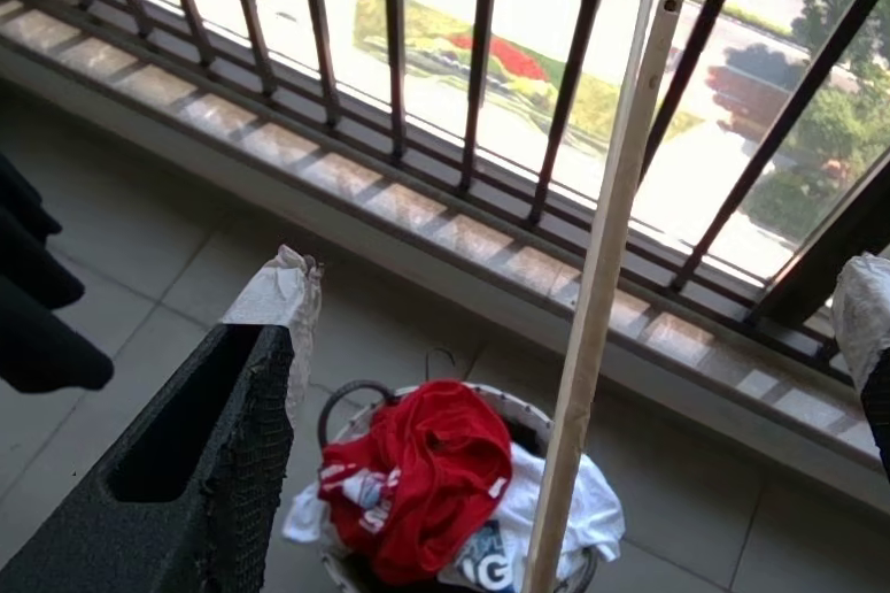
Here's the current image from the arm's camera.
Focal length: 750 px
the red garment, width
10.2 in
